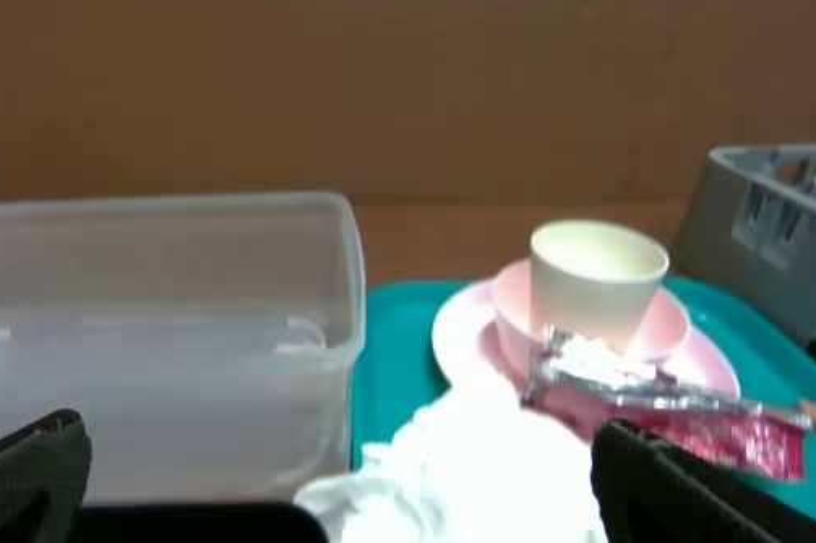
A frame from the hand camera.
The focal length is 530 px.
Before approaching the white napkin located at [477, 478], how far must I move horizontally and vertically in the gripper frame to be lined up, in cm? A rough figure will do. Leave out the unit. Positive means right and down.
[+6, +13]
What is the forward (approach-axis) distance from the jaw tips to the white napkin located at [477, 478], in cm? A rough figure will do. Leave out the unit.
10
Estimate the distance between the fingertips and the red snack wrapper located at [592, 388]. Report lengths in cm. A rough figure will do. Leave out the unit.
23
